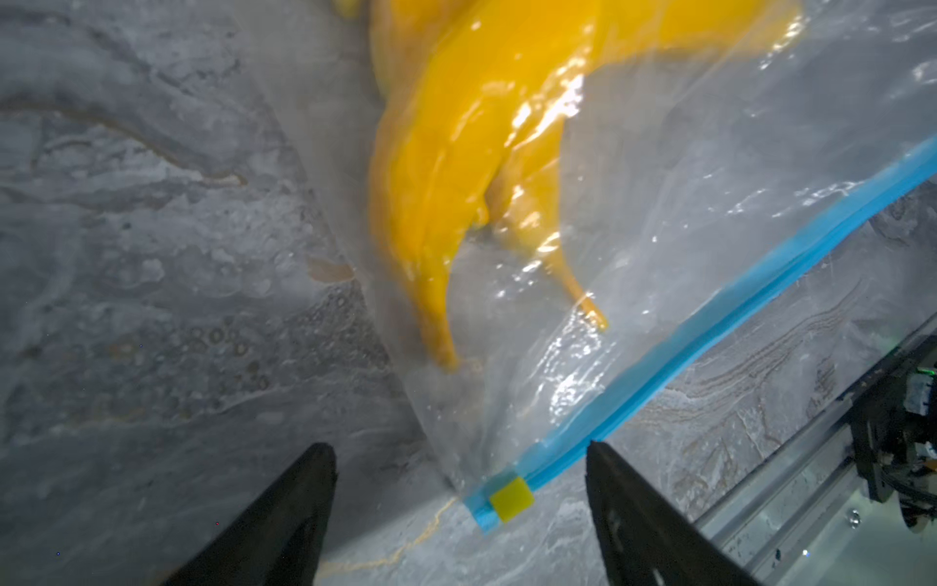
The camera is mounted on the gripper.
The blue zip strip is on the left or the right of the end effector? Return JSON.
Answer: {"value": "right"}
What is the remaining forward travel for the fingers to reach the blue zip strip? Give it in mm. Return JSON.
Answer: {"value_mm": 36}
